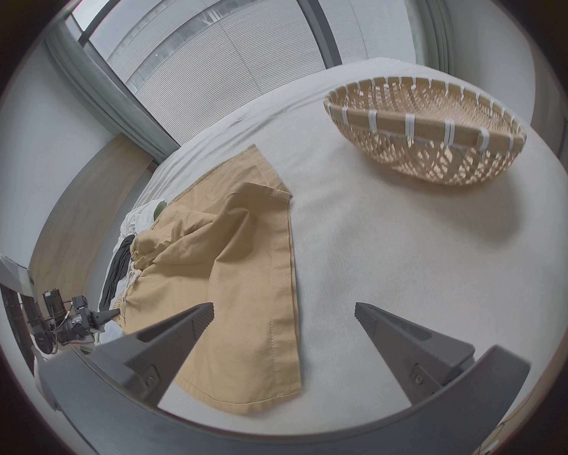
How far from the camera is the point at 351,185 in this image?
0.556 feet

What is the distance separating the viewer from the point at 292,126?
327 millimetres

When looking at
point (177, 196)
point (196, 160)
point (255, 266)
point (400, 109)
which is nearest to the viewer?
point (255, 266)

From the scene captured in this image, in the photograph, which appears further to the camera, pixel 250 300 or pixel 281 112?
pixel 281 112

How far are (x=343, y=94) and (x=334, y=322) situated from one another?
31.3 centimetres

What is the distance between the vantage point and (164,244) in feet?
0.74

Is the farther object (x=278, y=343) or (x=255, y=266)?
(x=255, y=266)

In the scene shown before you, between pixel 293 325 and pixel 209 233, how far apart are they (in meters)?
0.15

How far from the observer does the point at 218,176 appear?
1.119ft

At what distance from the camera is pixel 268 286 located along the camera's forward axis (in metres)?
0.15

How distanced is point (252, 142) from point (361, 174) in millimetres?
310

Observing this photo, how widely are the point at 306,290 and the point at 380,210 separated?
0.11 m

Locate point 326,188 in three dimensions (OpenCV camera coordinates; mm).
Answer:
(54, -49, 186)

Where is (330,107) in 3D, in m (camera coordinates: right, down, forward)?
(0.050, -0.127, 0.134)

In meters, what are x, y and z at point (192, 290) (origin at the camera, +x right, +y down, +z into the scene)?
(-0.131, 0.090, 0.193)

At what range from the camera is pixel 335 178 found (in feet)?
0.62

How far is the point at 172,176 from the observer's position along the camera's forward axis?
550 mm

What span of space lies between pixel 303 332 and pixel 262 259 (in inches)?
3.55

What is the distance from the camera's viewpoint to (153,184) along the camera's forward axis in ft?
2.47

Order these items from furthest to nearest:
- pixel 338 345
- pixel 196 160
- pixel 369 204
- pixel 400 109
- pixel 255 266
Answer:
pixel 196 160, pixel 400 109, pixel 255 266, pixel 369 204, pixel 338 345

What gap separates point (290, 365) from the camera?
103 millimetres

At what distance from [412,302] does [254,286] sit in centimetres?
15.1

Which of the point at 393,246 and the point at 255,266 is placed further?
the point at 255,266
